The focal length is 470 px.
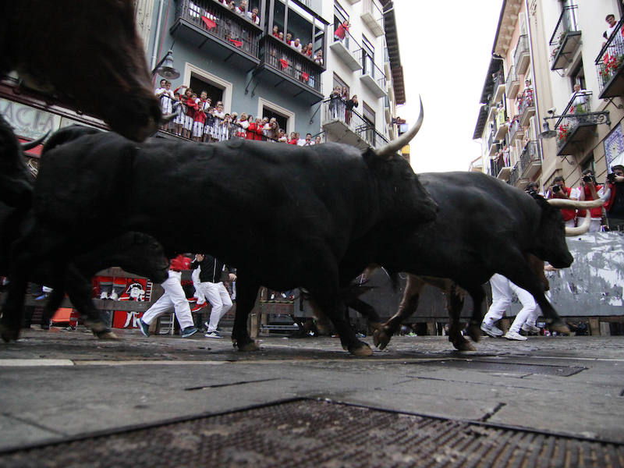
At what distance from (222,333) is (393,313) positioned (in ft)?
11.5

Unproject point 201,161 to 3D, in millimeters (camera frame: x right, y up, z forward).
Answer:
(-845, 553, 3614)

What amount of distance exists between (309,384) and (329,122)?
22.2 m

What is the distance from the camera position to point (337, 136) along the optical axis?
2459 centimetres

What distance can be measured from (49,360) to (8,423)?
1.61 meters

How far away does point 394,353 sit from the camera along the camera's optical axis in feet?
14.3

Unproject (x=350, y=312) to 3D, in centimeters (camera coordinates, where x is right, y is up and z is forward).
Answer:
(84, -169, 1013)

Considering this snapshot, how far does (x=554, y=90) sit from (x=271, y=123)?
14133 mm

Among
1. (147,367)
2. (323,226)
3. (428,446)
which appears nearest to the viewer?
(428,446)

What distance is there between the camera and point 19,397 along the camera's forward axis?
134 centimetres

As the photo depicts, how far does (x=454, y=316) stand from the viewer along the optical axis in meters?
5.45

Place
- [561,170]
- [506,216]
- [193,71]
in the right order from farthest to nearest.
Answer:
[561,170]
[193,71]
[506,216]

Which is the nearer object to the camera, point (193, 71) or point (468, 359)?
point (468, 359)

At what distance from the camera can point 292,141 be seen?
18.7m

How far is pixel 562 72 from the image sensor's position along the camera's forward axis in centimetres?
2174

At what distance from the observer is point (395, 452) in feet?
3.32

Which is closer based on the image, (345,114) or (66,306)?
(66,306)

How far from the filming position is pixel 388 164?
14.7ft

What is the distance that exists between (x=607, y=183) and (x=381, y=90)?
2125cm

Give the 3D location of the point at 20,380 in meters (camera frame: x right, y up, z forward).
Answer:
(-1.02, -0.51, 1.67)

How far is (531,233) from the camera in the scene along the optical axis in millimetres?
5628

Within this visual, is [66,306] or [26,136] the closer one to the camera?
[66,306]

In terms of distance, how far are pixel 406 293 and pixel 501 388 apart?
389cm
